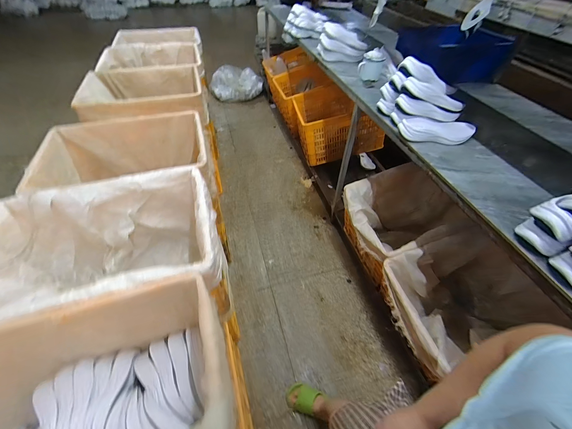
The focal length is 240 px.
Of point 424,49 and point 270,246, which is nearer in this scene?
point 424,49

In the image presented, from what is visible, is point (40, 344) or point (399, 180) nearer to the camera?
point (40, 344)

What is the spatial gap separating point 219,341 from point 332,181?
5.665 feet

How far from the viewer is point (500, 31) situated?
104.7 cm

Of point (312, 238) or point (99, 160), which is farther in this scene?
point (312, 238)

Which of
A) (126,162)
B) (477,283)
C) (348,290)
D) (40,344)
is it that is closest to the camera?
(40,344)

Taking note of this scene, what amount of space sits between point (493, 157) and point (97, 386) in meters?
1.49

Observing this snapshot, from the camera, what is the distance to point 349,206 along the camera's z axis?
125.3cm

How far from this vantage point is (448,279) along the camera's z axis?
1233mm

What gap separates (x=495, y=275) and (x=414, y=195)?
1.673 ft

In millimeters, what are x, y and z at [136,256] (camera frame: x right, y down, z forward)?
(-665, 185, 1088)

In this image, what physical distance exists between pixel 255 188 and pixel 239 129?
0.91 metres

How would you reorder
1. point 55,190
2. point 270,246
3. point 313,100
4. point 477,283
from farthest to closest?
point 313,100, point 270,246, point 477,283, point 55,190

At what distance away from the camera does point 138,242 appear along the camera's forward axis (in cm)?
105.8

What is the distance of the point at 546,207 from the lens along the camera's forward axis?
0.54m

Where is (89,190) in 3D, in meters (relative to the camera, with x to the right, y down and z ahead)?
(-0.697, -0.086, 0.865)

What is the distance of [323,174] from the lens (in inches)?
84.17

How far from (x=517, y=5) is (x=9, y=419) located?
1702mm

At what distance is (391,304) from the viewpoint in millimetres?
1043

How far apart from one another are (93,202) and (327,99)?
6.043 ft

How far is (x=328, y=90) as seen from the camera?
202.4 centimetres

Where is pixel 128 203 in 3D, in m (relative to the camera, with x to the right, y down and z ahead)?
(-0.614, -0.043, 0.950)

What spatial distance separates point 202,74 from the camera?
70.11 inches
